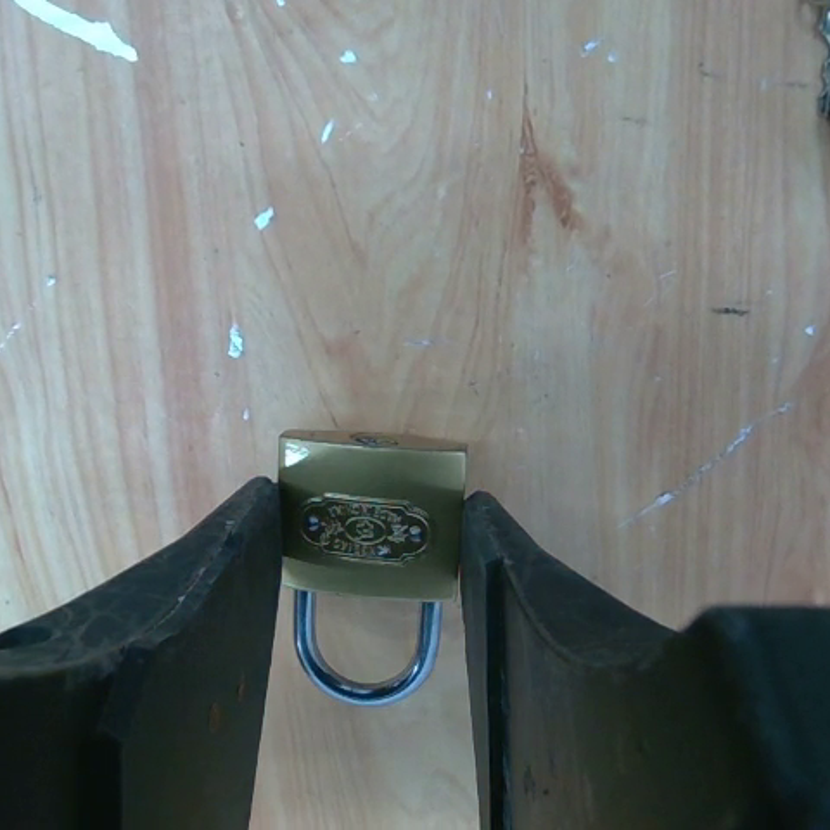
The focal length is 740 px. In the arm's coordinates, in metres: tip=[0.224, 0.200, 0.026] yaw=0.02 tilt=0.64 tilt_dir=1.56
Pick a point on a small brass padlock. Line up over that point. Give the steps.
Small brass padlock: pixel (369, 485)
Spot straight below the gripper: (371, 500)
Gap right in the picture ≈ 0.000 m
Gap up in the picture ≈ 0.005 m
Picture right, in the arm's axes = (cos(yaw), sin(yaw)) = (cos(0.02), sin(0.02)) = (1.000, 0.020)
Picture up, in the arm's axes = (-sin(yaw), cos(yaw)) = (-0.020, 1.000)
Move = gap right × picture right + gap up × picture up = 0.000 × (1.000, 0.020) + 0.005 × (-0.020, 1.000) = (0.000, 0.005) m
Goal = tip + move = (0.224, 0.200) + (0.000, 0.005) = (0.224, 0.205) m
Distance to move = √(0.000² + 0.005²) = 0.005 m
Lined up before the move (within 0.02 m)? 0.005 < 0.02, so yes
